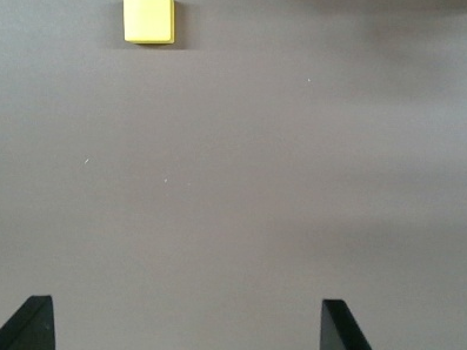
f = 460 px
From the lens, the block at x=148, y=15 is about 48 cm away.
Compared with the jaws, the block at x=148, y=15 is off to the left.
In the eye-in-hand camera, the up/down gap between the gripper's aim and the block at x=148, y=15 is 16 cm up.
